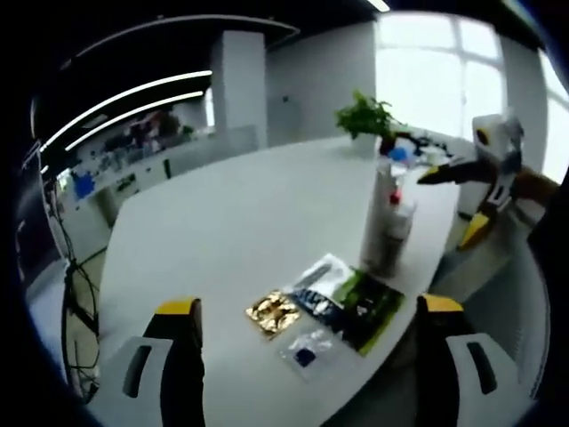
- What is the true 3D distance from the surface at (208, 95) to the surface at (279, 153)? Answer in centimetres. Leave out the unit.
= 418.9
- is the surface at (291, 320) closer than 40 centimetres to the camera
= Yes
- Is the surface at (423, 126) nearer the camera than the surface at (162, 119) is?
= Yes
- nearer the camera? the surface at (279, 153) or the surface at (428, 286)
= surface at (428, 286)
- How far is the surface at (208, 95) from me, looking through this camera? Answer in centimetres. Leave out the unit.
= 348.7
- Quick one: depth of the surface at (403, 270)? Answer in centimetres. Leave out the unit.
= 29.5
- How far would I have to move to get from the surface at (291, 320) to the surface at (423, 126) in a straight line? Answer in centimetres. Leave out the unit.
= 237.8
